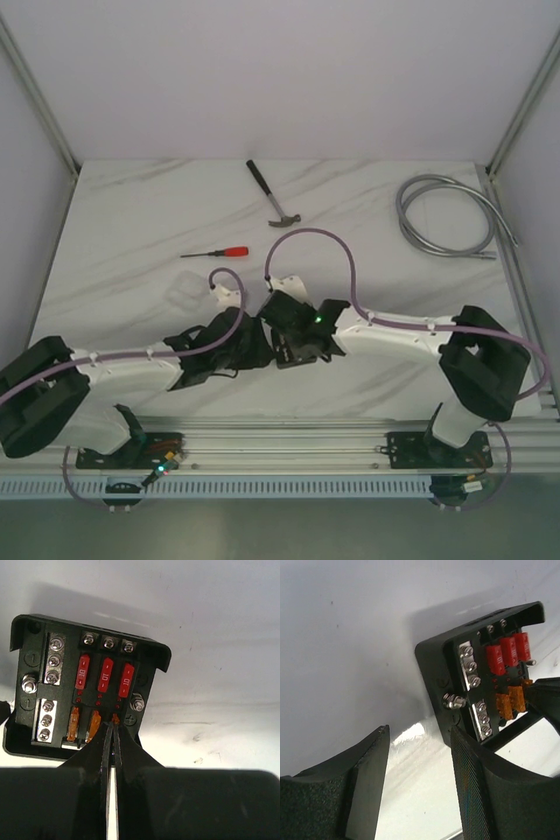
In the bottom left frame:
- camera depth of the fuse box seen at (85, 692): 5.8 in
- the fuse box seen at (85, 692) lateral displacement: Left by 0.5 in
